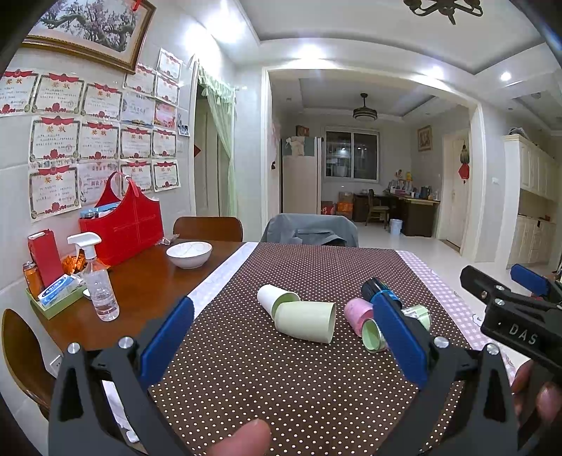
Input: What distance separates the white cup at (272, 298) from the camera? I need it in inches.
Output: 16.8
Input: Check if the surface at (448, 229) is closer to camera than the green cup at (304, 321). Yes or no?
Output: No.
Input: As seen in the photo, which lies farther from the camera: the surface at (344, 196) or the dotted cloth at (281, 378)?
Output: surface at (344, 196)
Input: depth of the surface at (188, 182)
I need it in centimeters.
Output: 153.4
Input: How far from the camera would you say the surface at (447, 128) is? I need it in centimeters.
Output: 271.0
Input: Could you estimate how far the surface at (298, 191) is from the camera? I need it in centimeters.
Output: 398.7
